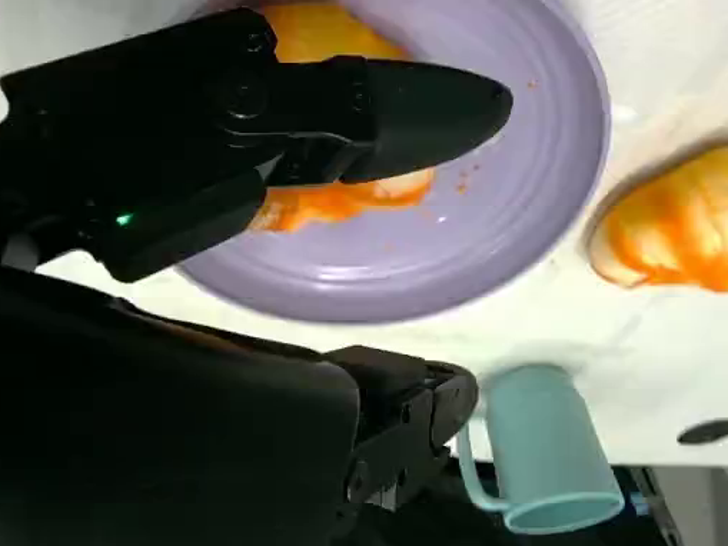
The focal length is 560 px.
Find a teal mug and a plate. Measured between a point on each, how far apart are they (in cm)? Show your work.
Teal mug: pixel (557, 480), depth: about 34.6 cm
Plate: pixel (502, 202), depth: about 26.7 cm
Offset across the image: about 17.4 cm
Depth offset = 34.6 - 26.7 = 7.9 cm
Distance = sqrt(offset across the image^2 + depth offset^2) = sqrt(17.4^2 + 7.9^2) = 19.1 cm
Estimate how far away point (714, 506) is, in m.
1.407
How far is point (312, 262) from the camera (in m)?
0.290
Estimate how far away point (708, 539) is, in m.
1.405
